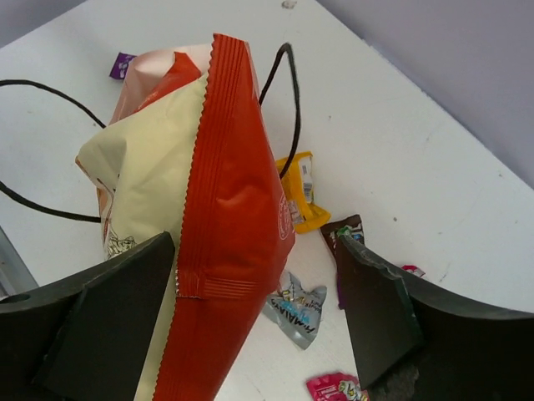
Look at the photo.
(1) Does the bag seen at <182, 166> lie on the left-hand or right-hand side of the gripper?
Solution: Left
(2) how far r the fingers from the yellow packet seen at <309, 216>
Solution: Around 347 millimetres
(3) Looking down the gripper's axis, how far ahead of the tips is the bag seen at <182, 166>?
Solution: Around 18 millimetres
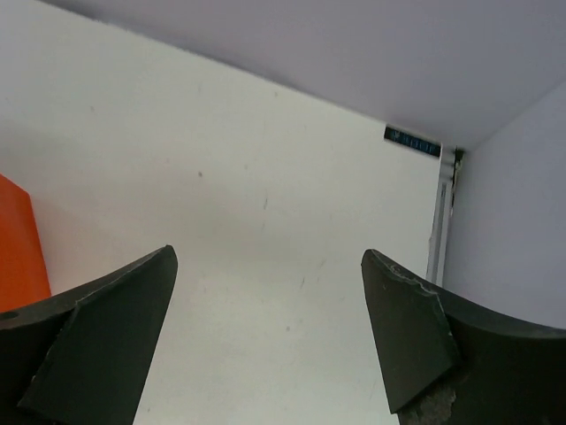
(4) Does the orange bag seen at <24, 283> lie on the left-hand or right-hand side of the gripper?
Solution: Left
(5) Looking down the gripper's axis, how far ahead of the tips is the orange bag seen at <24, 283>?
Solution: Around 110 millimetres
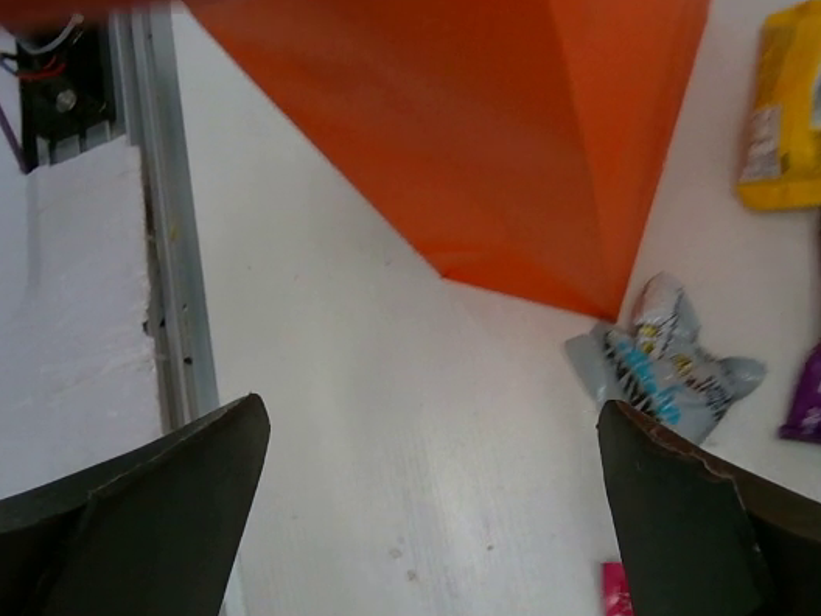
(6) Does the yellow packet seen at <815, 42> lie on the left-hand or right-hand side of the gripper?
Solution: Right
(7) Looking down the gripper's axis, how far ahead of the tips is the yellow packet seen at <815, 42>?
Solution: Around 247 millimetres
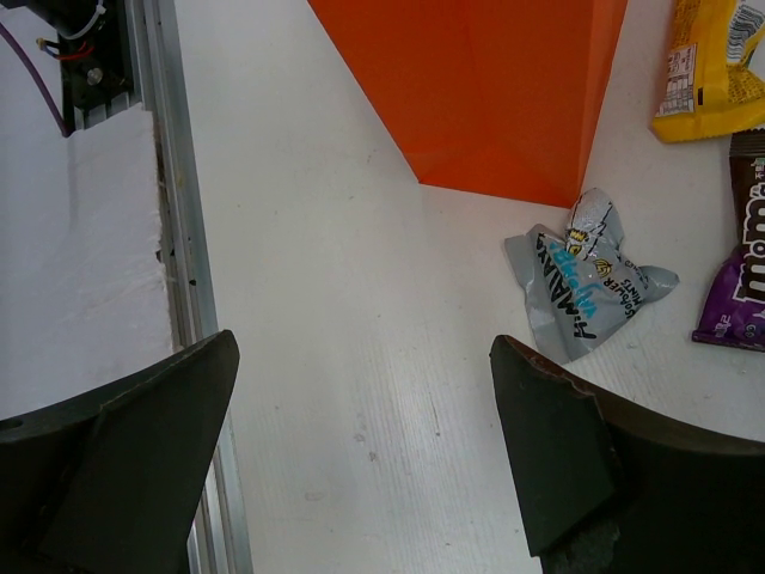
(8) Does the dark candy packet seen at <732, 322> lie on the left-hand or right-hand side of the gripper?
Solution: Right
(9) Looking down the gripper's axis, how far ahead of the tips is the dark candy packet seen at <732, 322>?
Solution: Around 70 millimetres
